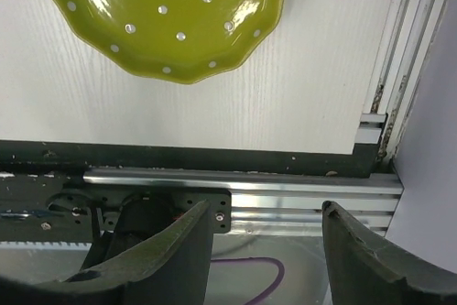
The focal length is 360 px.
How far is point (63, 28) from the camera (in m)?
0.317
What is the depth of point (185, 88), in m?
0.356
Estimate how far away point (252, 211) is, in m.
0.459
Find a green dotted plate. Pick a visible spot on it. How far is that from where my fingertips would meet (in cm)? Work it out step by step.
Where the fingertips would meet: at (267, 205), depth ~ 14.9 cm
Green dotted plate: at (179, 13), depth ~ 30.5 cm
Ahead = object depth - fingertip depth = 30.5 - 14.9 = 15.6 cm
Right of the fingertips ~ -7.8 cm
Down from the fingertips ~ -14.7 cm
Total distance = sqrt(ahead**2 + right**2 + down**2) = sqrt(15.6**2 + (-7.8)**2 + (-14.7)**2) = 22.8 cm
